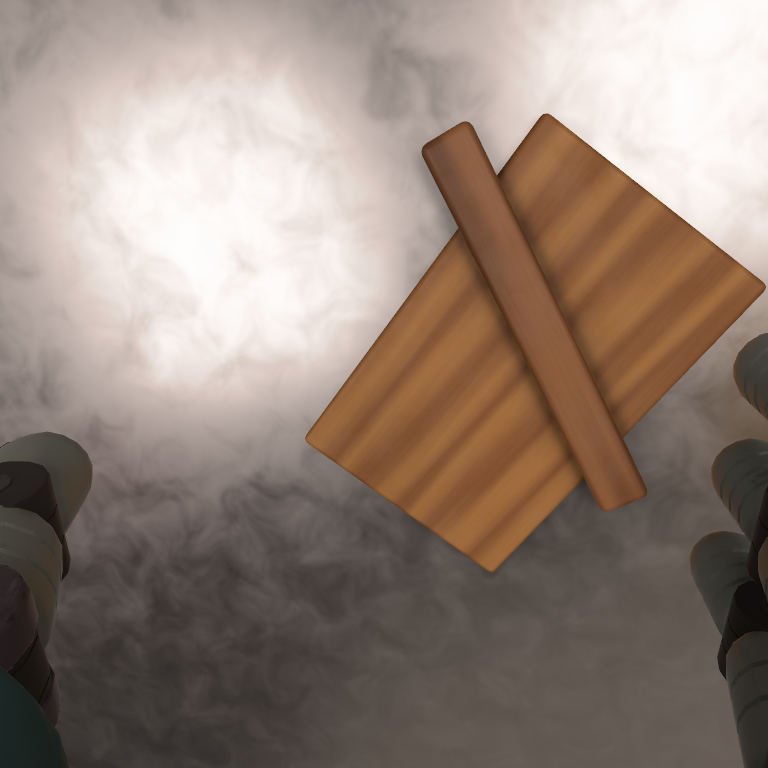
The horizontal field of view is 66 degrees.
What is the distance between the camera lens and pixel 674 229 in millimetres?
533

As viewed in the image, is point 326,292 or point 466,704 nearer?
point 326,292

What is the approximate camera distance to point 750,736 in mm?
144

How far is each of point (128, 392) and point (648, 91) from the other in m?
0.60

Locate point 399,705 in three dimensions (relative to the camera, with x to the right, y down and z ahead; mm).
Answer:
(20, 405, 747)

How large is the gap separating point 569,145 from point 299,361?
1.089 ft

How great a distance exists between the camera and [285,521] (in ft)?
2.26

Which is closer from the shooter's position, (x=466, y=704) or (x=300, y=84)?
(x=300, y=84)

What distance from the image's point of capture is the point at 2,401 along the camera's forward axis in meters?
0.69

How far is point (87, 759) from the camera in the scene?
0.85 metres

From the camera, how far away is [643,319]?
55.9cm

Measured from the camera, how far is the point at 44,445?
0.19m

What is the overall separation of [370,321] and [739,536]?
0.44 metres

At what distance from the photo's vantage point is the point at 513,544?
0.65m

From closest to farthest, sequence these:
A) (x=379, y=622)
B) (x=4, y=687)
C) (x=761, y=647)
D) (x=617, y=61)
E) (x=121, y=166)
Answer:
(x=4, y=687) < (x=761, y=647) < (x=617, y=61) < (x=121, y=166) < (x=379, y=622)

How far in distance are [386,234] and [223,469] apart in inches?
12.71

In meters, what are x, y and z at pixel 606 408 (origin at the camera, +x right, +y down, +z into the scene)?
(0.213, 0.023, 0.568)

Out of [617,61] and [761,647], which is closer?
[761,647]

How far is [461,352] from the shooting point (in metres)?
0.59

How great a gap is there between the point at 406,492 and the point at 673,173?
40.2 cm

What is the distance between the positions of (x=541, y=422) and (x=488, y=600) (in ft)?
0.76

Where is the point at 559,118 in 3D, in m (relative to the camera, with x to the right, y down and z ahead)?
(0.157, -0.237, 0.530)

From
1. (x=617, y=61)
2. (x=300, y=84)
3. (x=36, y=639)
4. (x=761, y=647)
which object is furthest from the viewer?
(x=300, y=84)
